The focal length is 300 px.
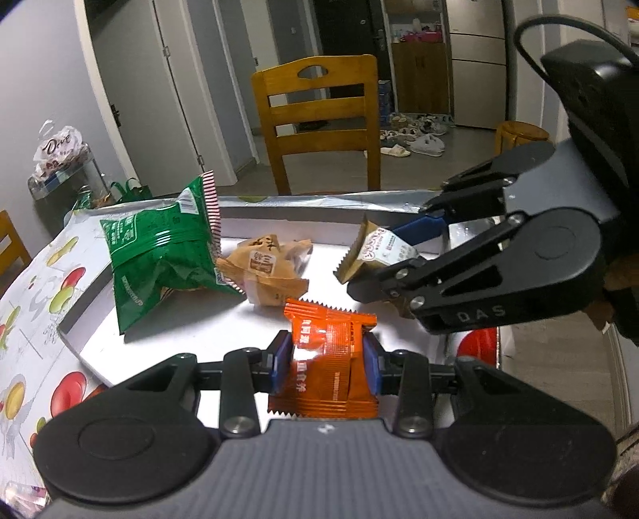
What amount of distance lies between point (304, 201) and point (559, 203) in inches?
9.52

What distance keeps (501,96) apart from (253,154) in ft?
8.521

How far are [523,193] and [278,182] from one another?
1024 millimetres

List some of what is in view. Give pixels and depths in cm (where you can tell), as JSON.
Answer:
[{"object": "white tray", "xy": [159, 343], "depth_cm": 20.4}, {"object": "green bag", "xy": [164, 247], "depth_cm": 18.8}, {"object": "orange snack packet", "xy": [331, 359], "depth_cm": 13.8}, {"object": "tan nut packet", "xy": [268, 267], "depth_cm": 19.1}, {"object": "wooden chair", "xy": [319, 115], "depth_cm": 89.6}, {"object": "fruit-print cloth", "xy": [39, 296]}]

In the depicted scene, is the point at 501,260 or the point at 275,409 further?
the point at 275,409

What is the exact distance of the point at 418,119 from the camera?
266.2 centimetres

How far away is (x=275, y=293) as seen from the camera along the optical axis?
195 millimetres

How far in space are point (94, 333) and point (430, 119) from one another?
3.116 metres

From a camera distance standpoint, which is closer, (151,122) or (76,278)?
(76,278)

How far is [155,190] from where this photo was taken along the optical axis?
2510mm

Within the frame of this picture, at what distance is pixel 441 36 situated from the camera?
7.457ft

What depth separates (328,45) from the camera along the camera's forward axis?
10.026 ft

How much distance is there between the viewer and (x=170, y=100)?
187.8 centimetres

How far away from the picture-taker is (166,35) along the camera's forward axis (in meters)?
1.501

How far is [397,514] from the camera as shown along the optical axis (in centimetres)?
3.4

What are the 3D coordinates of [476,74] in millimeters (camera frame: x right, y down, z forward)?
(1519, -1921, 2214)

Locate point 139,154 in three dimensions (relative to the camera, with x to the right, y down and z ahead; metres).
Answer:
(-1.744, -1.052, 2.249)

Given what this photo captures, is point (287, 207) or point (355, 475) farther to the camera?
point (287, 207)
